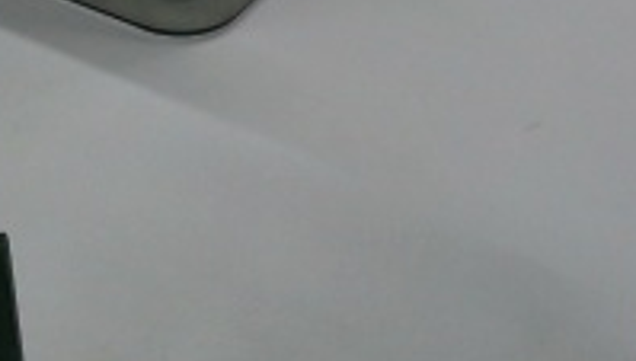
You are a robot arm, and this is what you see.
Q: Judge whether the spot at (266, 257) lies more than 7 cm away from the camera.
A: Yes
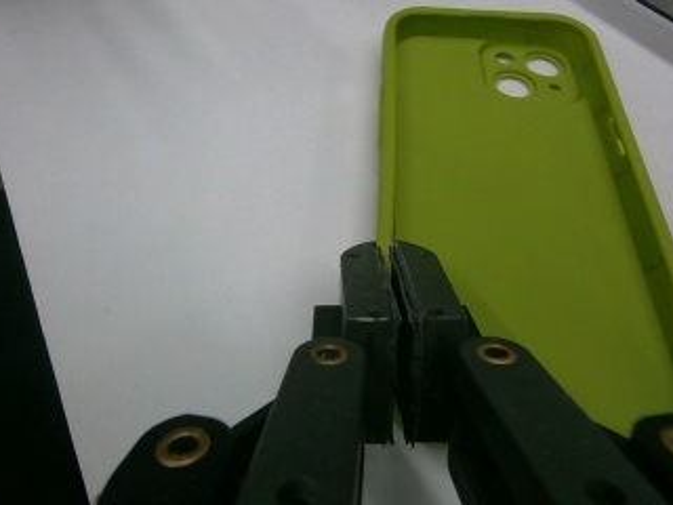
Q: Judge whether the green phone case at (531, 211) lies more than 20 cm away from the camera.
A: No
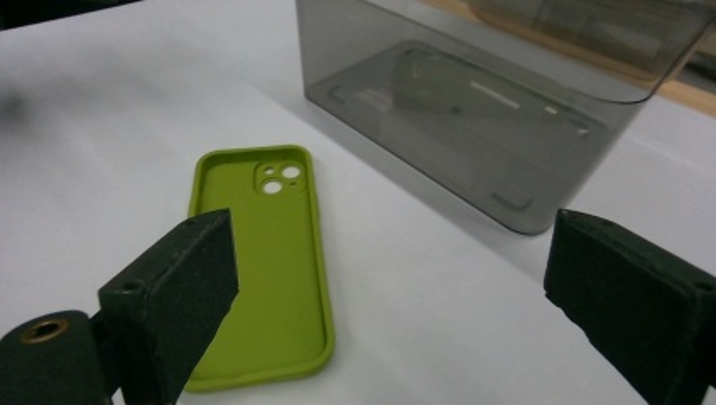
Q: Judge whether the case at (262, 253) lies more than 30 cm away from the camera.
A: No
